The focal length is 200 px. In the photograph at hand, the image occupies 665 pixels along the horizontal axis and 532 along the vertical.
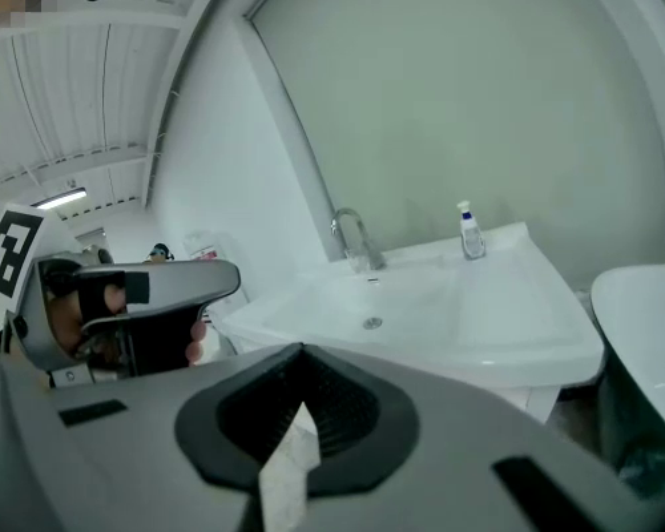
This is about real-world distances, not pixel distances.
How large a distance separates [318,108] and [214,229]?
1279 millimetres

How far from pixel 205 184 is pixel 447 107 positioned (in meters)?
1.67

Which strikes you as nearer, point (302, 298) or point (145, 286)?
point (145, 286)

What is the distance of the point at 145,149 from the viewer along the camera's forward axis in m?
1.69

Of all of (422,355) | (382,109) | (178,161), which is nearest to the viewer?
(422,355)

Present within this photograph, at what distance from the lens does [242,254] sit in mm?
1406

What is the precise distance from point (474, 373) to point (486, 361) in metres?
0.02

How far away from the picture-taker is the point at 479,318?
0.33 m

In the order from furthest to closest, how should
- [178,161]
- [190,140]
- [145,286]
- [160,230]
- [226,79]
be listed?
[160,230] > [178,161] > [190,140] > [226,79] > [145,286]

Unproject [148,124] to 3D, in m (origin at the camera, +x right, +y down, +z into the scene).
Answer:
(-2.093, -1.612, 1.404)

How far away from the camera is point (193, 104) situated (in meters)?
1.08

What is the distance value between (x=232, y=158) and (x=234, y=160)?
0.112 feet

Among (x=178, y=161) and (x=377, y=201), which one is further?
(x=178, y=161)

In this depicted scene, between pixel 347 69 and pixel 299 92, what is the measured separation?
29.4 cm

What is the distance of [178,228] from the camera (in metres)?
2.11

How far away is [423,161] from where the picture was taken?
70.4 centimetres

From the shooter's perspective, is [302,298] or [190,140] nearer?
[302,298]

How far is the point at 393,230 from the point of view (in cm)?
89.2

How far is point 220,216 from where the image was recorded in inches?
54.94

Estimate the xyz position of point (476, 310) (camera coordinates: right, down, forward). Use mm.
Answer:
(285, 91, 356)

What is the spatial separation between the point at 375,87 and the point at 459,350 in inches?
37.59

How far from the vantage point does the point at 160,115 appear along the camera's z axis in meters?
1.25

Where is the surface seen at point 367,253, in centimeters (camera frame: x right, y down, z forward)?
(13.3, -4.7, 75.2)
